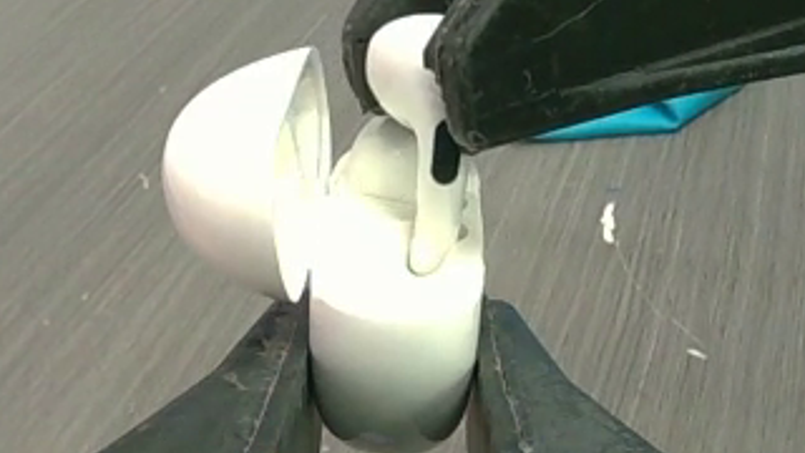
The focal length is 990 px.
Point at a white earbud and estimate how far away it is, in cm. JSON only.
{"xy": [403, 84], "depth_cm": 11.4}
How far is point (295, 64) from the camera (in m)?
0.129
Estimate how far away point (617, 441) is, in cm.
9.0
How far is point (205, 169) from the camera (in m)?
0.111
